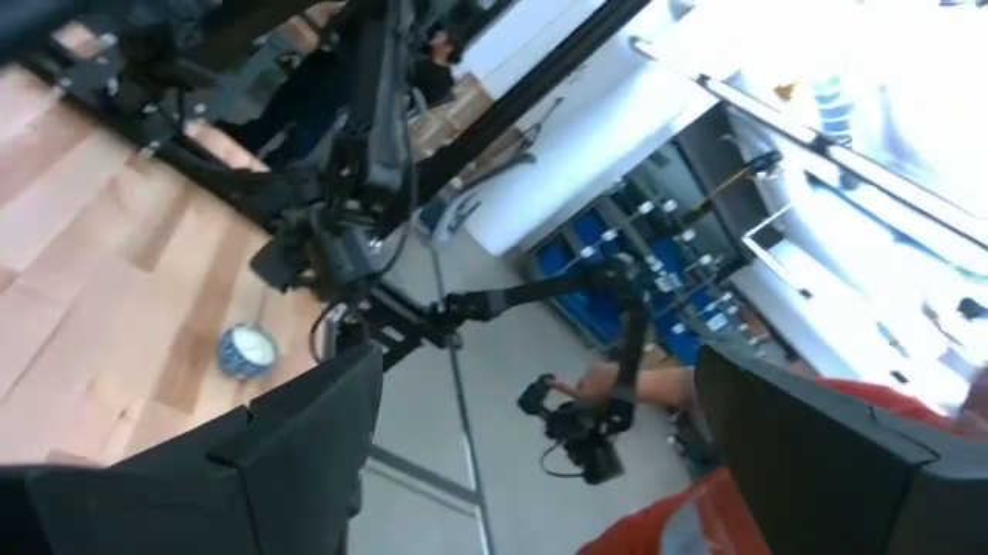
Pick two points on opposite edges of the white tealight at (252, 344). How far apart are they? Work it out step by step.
Actual span ≈ 5.3 cm
Opposite edges: (233, 330), (273, 360)
Span in pixels = √((273 − 233)² + (360 − 330)²) = 50 px
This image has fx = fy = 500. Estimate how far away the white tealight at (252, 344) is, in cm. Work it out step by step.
Distance = focal length × actual span / span in pixels = 500 × 5.3 / 50 = 53.0 cm
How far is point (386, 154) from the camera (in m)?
0.529
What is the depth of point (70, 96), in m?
0.580
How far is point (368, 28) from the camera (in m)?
0.538
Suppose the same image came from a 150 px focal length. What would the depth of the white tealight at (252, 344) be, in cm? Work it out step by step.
Distance = focal length × actual span / span in pixels = 150 × 5.3 / 50 = 15.9 cm
